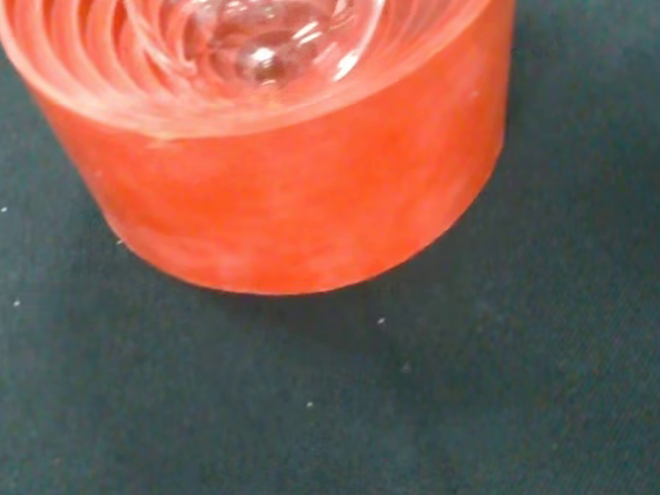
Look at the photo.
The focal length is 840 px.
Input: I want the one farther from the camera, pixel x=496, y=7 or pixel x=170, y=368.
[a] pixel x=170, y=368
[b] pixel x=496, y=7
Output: a
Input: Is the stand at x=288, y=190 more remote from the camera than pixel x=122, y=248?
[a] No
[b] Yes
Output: a
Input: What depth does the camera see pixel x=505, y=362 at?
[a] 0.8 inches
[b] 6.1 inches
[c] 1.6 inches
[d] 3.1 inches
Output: b
